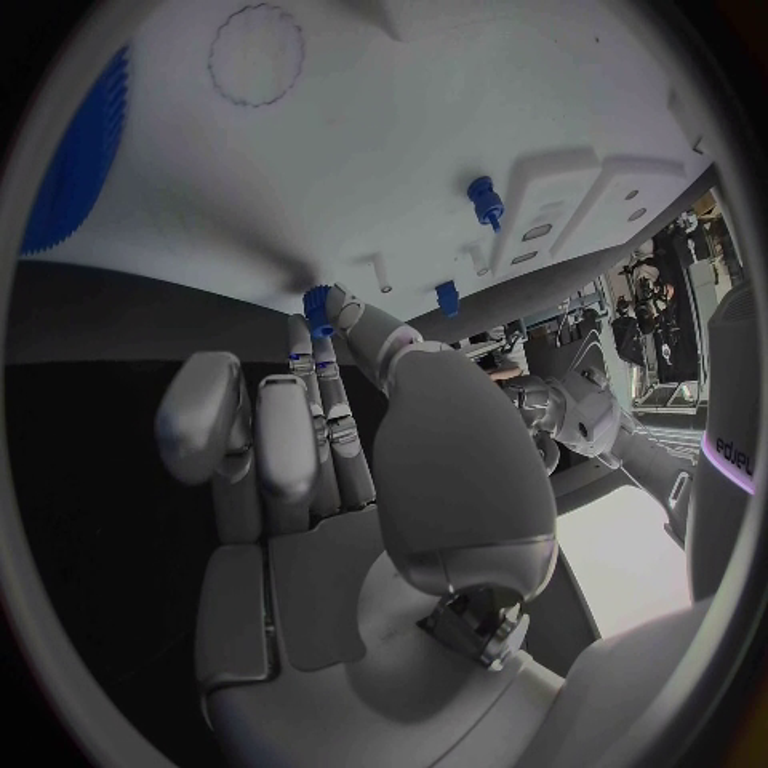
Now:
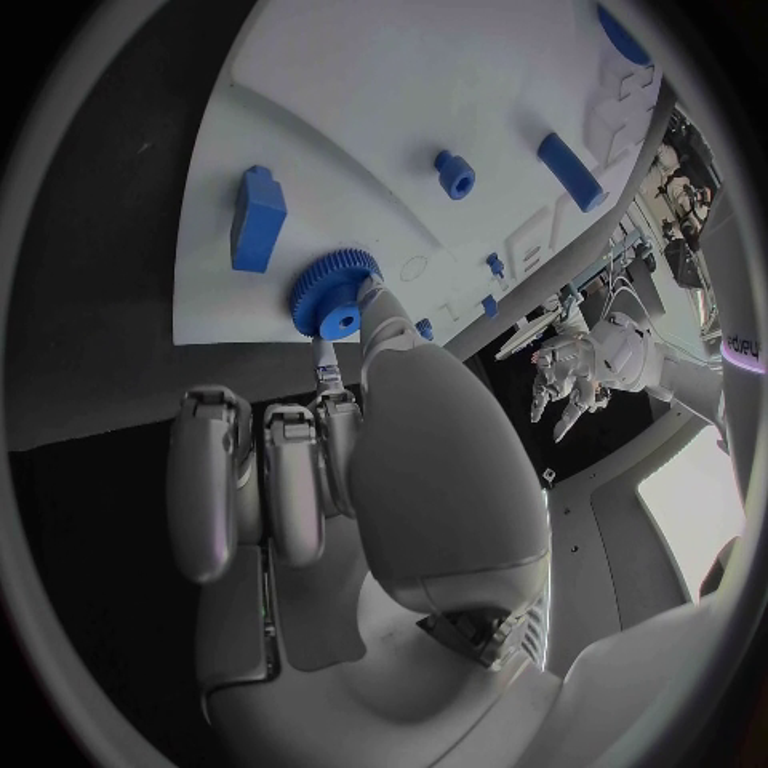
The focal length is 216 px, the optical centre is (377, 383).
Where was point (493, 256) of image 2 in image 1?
[486, 183]
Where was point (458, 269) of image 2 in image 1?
[408, 162]
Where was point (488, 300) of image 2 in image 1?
[447, 286]
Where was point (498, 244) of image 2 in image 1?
[503, 159]
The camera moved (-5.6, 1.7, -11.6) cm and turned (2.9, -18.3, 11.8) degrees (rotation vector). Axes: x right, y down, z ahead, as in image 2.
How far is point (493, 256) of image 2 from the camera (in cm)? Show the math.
Match in image 1: (486, 183)
Lens distortion: too large to triangulate
Estimated depth ≈ 17.9 cm
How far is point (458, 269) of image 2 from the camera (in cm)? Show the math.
Match in image 1: (408, 162)
Lens distortion: too large to triangulate
Estimated depth ≈ 18.0 cm
